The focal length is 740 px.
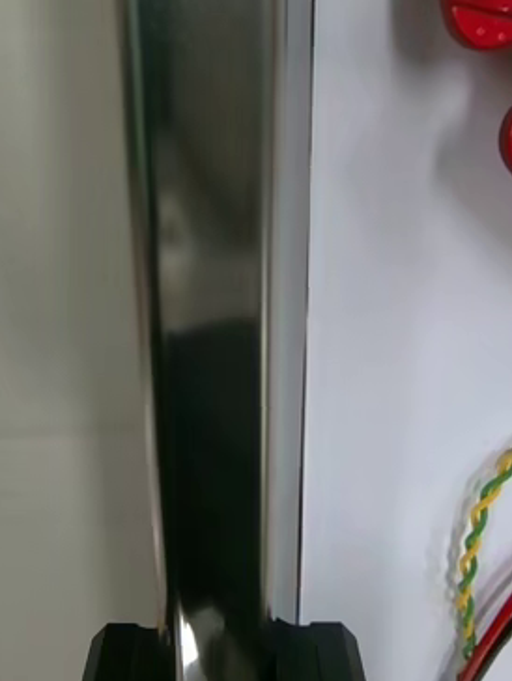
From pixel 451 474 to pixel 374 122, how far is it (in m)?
0.069

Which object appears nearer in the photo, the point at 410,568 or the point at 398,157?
the point at 398,157

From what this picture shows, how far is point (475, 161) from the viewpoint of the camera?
112mm

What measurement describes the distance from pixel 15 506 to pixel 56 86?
0.245 ft

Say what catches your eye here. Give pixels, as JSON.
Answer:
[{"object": "metal tray", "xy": [197, 157]}]

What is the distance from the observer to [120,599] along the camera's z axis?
14.7 centimetres

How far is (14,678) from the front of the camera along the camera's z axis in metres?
0.154

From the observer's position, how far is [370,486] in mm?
140

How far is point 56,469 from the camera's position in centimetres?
12.9

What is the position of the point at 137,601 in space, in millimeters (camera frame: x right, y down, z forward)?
(-23, 51, 148)

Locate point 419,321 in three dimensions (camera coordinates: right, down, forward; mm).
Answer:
(27, -3, 125)

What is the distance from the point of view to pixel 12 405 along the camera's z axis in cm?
12.2

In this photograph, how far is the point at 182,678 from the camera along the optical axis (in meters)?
0.090

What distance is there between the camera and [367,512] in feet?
0.470

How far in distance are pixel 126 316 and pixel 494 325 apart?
0.062 meters

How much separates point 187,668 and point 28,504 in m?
0.055

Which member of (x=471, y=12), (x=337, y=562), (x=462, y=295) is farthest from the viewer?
(x=337, y=562)

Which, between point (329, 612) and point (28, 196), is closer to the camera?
point (28, 196)
